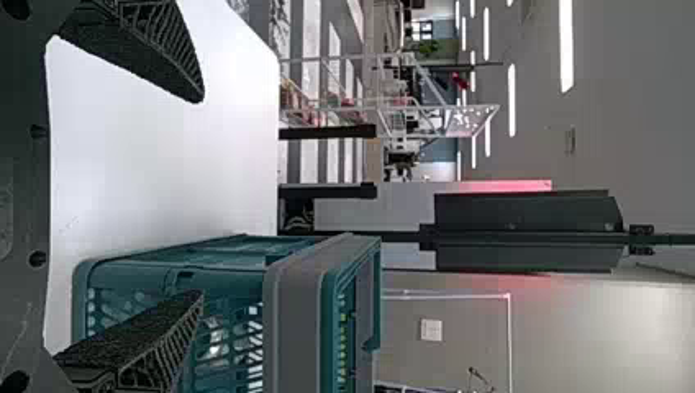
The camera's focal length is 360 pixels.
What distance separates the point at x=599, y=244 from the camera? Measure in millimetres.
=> Somewhere near 1369 millimetres.
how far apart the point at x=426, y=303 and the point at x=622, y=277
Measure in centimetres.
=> Roughly 119.1 centimetres.
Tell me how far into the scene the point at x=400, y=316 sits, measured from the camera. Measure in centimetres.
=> Close to 228.1 centimetres.
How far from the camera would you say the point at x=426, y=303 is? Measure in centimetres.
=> Roughly 225.1 centimetres from the viewpoint.
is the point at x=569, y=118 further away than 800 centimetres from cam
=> no
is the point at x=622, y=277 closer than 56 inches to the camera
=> no
